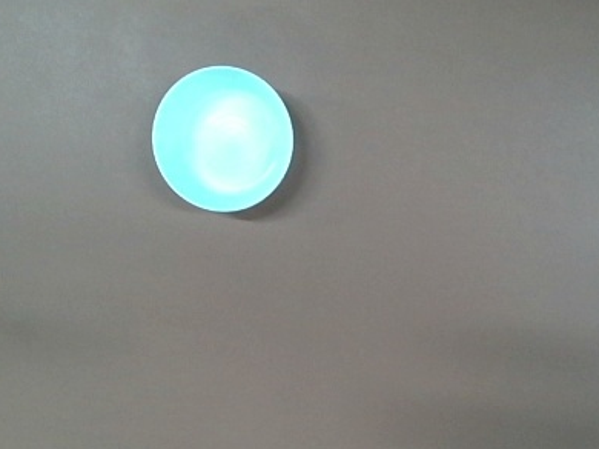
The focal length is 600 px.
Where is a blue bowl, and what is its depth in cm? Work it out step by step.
Location: (220, 129)
Edge pixels: (222, 66), (222, 211)
Apparent size = 211 - 66 = 145 px
Real size ~ 12.2 cm
Depth = focal length * real size / apparent size = 600 * 12.2 / 145 = 50.5 cm
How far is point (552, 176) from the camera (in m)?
0.536
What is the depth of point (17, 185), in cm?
56.0
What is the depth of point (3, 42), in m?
0.538
